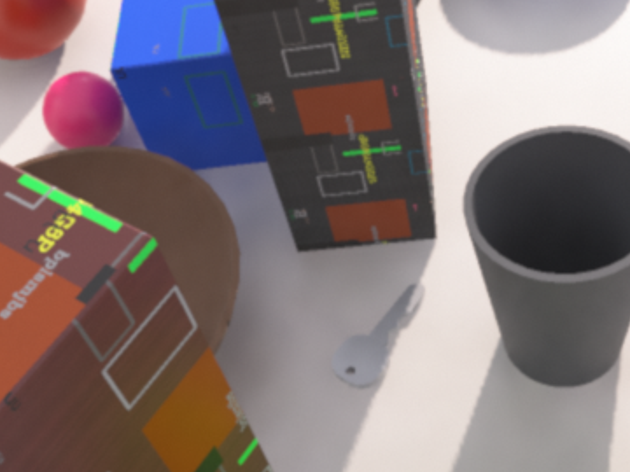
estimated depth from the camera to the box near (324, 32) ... 365 millimeters.
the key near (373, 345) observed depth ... 429 millimeters.
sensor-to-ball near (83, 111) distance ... 501 millimeters.
